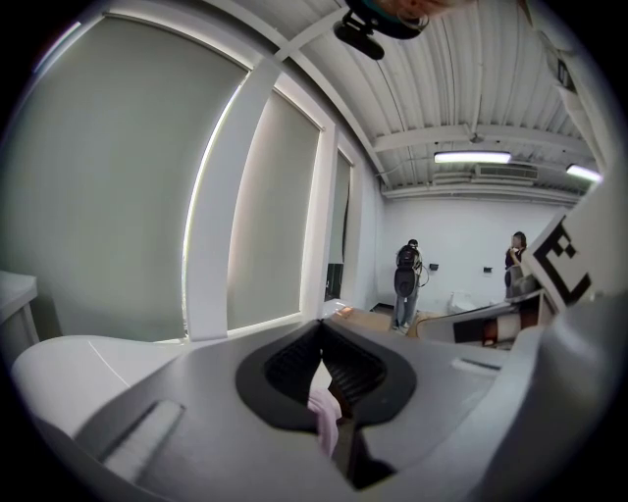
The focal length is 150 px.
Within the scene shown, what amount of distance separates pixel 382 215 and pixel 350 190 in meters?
1.18

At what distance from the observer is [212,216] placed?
0.64 meters

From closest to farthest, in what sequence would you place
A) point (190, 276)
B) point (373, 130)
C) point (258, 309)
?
point (190, 276) → point (258, 309) → point (373, 130)

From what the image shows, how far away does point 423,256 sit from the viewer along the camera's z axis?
2634mm

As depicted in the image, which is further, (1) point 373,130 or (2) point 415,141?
(1) point 373,130

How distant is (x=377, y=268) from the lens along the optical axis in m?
2.77

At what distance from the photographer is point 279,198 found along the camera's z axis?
1144mm

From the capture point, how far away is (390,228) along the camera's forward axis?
3.09 metres

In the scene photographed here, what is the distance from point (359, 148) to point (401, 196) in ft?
5.09

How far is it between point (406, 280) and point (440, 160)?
1804mm

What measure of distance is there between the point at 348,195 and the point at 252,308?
1938 millimetres

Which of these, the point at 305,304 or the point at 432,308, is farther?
the point at 432,308

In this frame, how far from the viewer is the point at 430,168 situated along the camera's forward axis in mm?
2147

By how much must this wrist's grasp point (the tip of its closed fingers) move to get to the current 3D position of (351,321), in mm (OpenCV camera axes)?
(261, 520, 989)

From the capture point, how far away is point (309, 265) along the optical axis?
4.552 ft

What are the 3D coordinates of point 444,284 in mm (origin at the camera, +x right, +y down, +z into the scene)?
(2450, 685, 2318)

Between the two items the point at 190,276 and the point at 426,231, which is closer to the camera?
the point at 190,276

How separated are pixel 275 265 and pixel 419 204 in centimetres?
318.5

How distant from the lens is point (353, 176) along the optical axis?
6.936ft

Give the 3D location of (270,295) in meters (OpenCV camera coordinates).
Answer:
(-0.388, 0.372, 1.134)

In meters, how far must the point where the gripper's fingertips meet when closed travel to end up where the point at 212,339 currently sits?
0.89

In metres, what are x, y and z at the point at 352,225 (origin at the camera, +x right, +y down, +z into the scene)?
(0.495, -0.343, 2.064)

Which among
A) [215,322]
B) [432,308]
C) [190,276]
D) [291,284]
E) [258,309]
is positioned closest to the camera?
[190,276]

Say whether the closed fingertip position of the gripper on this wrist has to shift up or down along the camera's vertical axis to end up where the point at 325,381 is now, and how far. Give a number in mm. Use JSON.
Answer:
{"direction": "down", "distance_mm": 503}

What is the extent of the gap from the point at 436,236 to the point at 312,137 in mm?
2854

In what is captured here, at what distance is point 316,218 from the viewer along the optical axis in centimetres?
139.6

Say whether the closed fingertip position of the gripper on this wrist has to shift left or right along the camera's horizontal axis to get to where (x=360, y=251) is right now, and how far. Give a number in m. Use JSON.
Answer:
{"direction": "right", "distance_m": 0.595}
